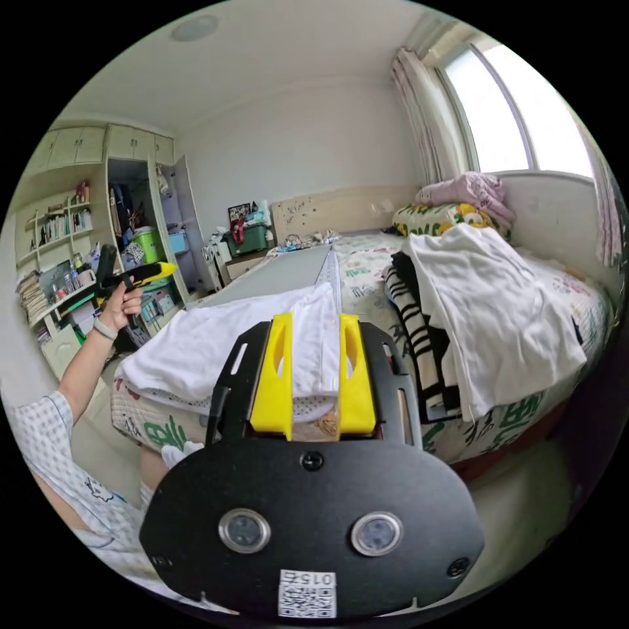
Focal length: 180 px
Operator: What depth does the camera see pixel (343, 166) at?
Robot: That's 235.6 cm.
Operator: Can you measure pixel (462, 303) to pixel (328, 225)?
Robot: approx 293.1 cm
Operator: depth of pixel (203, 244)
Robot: Roughly 288.2 cm from the viewpoint.
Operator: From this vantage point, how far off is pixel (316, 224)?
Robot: 275.2 cm, roughly.
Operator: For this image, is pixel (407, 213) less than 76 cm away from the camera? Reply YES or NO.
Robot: NO
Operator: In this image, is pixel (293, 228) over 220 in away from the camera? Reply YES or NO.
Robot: NO
